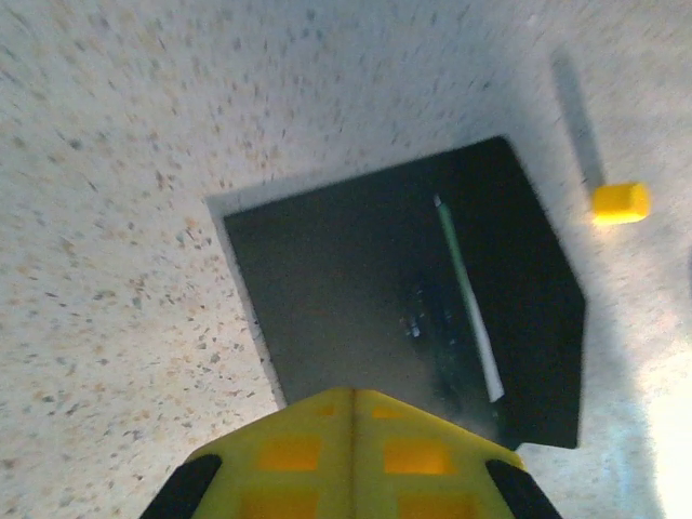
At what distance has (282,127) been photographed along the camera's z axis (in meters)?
0.177

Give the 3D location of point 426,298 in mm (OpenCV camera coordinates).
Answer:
(40, 20, 211)

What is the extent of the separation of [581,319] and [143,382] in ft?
0.655

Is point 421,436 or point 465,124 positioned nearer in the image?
point 421,436

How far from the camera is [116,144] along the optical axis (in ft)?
0.480

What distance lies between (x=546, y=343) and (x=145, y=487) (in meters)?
0.197

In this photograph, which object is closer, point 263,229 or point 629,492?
point 263,229

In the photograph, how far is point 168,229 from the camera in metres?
0.155

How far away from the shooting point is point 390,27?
8.02 inches

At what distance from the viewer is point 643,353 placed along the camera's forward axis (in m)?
0.316

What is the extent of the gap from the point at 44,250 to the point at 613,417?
34.9 centimetres

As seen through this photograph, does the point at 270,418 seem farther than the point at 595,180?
No

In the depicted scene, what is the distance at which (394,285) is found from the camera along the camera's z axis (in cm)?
20.2

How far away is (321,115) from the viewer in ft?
0.608

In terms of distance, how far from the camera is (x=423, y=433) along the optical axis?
0.071 metres

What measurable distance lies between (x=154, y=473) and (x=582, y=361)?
20.1 centimetres

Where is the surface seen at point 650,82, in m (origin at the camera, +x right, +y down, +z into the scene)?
(0.236, -0.137, 0.323)
